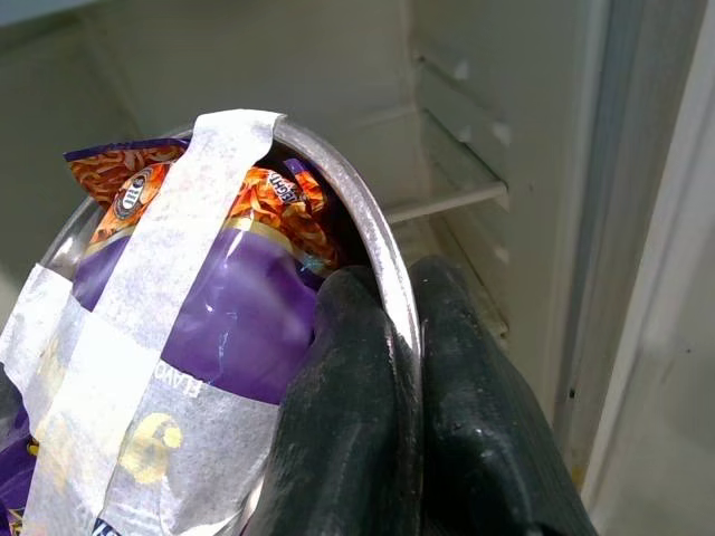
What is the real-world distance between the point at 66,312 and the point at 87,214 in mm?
42

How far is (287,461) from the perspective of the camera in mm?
56

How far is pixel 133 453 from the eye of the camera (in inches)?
3.96

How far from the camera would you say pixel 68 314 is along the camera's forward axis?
4.70 inches

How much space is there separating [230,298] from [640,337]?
240mm

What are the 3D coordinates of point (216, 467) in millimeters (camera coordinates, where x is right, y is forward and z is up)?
(-31, 101, -46)

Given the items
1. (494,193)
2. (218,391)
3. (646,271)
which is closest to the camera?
(218,391)

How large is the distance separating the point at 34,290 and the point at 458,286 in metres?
0.140

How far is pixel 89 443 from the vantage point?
4.09 inches

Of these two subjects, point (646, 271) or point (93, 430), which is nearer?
point (93, 430)

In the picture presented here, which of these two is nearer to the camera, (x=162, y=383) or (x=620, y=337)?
(x=162, y=383)

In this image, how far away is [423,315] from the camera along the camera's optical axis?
0.078 meters

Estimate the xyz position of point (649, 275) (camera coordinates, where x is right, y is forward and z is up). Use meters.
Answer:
(0.148, 0.223, -0.007)

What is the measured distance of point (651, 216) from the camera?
20.5 centimetres

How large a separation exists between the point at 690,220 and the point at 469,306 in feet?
0.566

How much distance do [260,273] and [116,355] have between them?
1.54 inches

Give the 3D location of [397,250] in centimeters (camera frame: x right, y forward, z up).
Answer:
(0.8, 8.6, 0.2)

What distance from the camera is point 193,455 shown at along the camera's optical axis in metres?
0.100

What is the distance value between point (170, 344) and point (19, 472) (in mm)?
63

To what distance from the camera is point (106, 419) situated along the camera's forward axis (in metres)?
0.103

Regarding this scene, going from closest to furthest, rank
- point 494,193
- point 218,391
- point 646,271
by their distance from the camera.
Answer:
point 218,391, point 646,271, point 494,193

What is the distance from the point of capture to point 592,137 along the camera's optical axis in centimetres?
23.5
